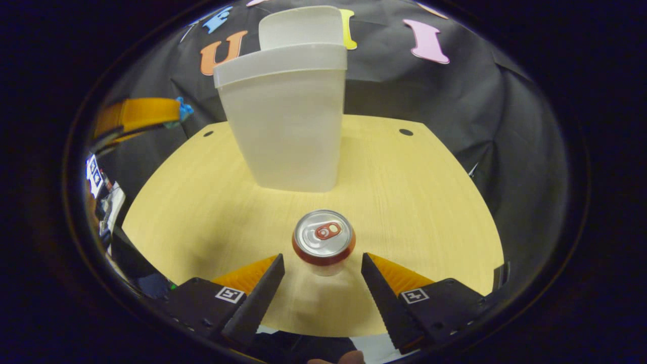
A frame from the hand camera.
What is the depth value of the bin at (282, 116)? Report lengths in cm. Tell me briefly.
Approximately 19.4 centimetres.

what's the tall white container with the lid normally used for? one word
Trash

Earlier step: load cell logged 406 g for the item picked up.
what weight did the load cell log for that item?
The load cell logged 406 g.

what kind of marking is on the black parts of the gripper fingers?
Black-and-white square tags

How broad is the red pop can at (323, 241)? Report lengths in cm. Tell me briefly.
About 5.7 centimetres, judging by the image.

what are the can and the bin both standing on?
A light wooden table

